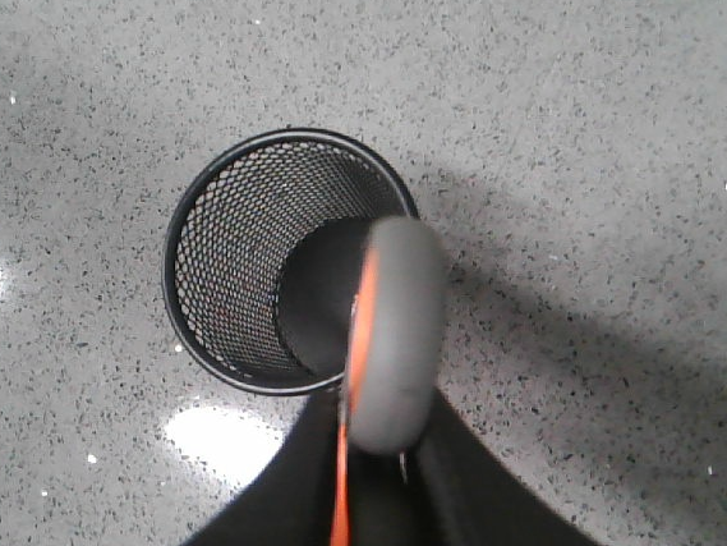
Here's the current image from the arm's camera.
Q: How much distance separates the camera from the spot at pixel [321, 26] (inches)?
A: 13 inches
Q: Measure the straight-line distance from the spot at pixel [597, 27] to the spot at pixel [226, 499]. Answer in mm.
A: 281 millimeters
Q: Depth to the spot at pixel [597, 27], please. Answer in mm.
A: 299 millimeters
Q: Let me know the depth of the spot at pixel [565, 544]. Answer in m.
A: 0.07 meters
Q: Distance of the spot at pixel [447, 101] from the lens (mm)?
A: 307 millimeters
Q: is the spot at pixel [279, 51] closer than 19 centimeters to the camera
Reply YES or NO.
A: NO
